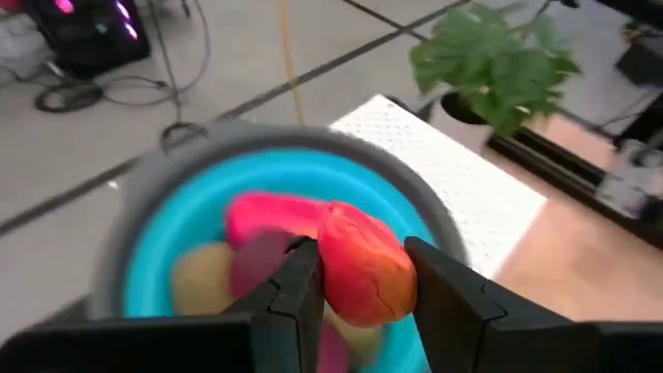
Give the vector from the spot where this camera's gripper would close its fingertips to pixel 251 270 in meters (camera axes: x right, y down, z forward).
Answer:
(-0.053, 0.023, 0.064)

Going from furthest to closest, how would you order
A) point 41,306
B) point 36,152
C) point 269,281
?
point 36,152, point 41,306, point 269,281

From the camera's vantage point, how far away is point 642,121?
62.0 centimetres

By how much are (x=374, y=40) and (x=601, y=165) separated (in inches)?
81.41

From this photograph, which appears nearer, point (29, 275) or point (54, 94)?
point (29, 275)

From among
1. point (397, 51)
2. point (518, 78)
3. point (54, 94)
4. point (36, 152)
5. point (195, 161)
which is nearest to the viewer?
point (195, 161)

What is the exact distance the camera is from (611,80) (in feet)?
7.44

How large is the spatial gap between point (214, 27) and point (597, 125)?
8.263 feet

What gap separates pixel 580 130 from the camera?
0.60 metres

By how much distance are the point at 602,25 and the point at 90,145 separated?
374.5 cm

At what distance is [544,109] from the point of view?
1.303 feet

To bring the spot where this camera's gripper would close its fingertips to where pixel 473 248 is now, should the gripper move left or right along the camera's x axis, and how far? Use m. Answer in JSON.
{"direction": "right", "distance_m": 0.109}

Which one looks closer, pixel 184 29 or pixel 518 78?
pixel 518 78

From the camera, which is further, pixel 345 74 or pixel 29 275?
pixel 345 74

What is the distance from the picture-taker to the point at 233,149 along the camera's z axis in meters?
0.23

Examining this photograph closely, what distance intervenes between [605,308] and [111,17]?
2.34 m

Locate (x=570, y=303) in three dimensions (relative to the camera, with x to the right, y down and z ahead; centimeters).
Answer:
(28.9, 13.8, 40.6)

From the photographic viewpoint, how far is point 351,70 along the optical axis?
209.6 cm

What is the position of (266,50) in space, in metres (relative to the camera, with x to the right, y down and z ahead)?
(-0.439, -0.912, 2.180)

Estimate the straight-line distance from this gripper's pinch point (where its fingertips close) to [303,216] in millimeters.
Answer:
116

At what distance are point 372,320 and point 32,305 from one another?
4.936 ft

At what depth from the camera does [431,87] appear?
16.25 inches

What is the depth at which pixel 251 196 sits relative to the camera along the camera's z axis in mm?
227

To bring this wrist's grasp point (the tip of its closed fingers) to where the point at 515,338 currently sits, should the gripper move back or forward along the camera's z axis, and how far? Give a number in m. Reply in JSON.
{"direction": "back", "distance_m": 0.058}

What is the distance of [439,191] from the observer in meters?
0.32

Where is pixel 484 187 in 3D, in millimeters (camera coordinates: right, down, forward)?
(148, -3, 329)

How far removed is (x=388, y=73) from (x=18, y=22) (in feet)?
6.66
